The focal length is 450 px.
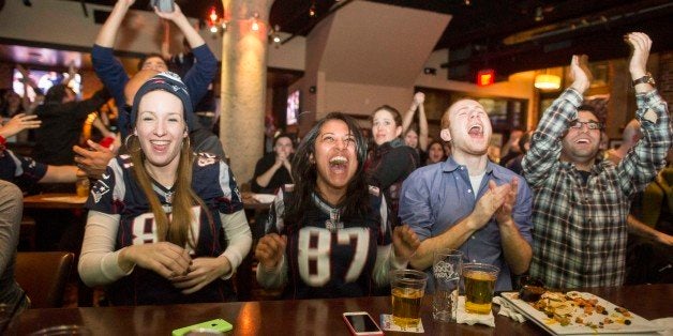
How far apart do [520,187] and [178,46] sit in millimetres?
8700

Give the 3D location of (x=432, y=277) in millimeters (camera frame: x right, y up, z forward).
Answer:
(440, -504, 2049)

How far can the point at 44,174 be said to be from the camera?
2.96 metres

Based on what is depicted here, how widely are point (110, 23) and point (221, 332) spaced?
2.14m

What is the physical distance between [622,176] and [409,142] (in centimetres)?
317

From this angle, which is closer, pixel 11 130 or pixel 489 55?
pixel 11 130

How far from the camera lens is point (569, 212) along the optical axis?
2.39 meters

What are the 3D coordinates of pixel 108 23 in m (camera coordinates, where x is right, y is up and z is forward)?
(-1.32, 0.84, 2.59)

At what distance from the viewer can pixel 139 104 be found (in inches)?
71.3

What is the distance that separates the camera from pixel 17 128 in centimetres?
266

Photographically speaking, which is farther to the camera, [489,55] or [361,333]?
[489,55]

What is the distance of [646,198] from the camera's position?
3.91m

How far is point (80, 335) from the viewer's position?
114cm

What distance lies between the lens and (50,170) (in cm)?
302

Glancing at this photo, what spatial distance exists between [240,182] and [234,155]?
37 centimetres

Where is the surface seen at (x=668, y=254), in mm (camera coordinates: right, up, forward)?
(2179, -567, 2932)

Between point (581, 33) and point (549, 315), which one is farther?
point (581, 33)

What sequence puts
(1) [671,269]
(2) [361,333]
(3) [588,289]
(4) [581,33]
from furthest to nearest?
(4) [581,33] > (1) [671,269] > (3) [588,289] > (2) [361,333]

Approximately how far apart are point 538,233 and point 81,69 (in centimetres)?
1220

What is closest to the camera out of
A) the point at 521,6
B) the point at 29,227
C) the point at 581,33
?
the point at 29,227

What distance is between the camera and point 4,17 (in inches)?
332

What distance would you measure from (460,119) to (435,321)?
1.14 meters

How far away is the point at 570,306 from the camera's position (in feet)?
4.72
